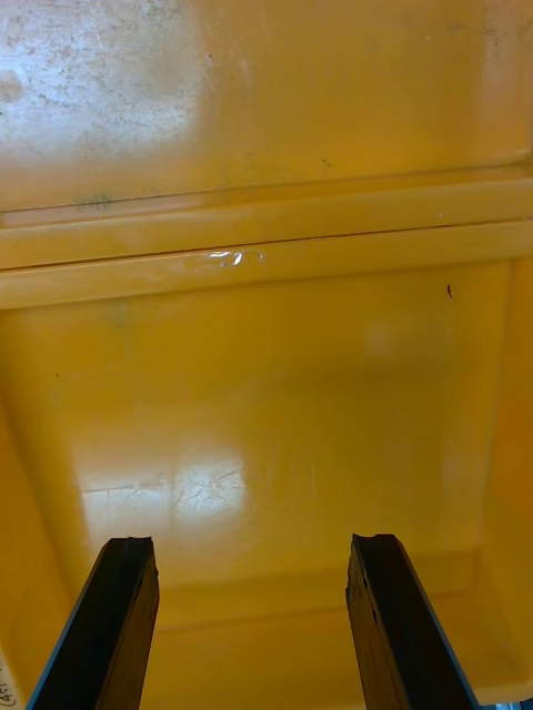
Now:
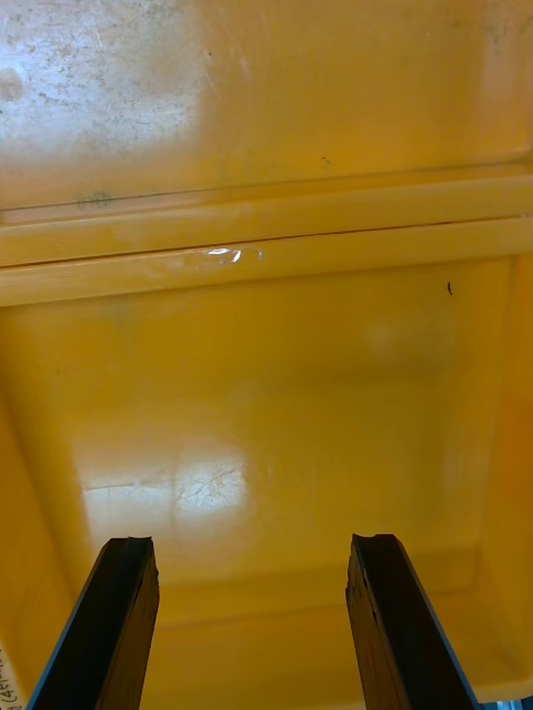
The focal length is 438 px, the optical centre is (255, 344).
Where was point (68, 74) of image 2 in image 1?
[68, 76]
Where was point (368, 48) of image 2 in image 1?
[368, 50]
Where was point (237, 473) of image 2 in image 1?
[236, 475]
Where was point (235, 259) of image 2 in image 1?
[236, 261]
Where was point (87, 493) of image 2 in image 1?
[86, 495]
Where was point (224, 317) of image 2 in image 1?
[224, 320]
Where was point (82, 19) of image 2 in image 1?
[82, 21]
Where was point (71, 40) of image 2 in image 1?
[71, 42]
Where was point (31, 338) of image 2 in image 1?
[30, 341]
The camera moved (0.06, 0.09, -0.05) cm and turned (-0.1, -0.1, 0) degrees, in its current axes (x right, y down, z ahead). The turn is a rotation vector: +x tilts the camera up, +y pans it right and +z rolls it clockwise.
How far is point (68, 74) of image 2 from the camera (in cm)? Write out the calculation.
Same point in image 1: (68, 76)
Lens distortion: small
With the camera's turn undone = (68, 76) rotated by (0.1, 0.1, 0) degrees = (69, 75)
Parallax in x = 69 - 68 = 1 px, too small to triangulate
Estimated depth ≈ 20.0 cm
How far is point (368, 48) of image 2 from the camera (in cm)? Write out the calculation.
Same point in image 1: (368, 50)
Lens distortion: small
With the camera's turn undone = (368, 50) rotated by (0.1, 0.1, 0) degrees = (369, 49)
Parallax in x = 369 - 368 = 1 px, too small to triangulate
Estimated depth ≈ 20.4 cm
